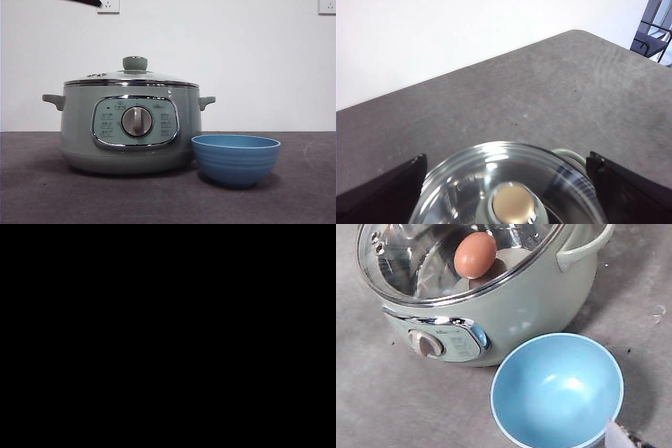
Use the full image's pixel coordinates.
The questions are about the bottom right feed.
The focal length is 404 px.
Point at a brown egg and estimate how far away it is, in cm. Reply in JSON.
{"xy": [474, 253], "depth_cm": 44.6}
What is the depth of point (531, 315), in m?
0.38
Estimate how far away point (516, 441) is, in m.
0.36
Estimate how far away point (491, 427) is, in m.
0.43
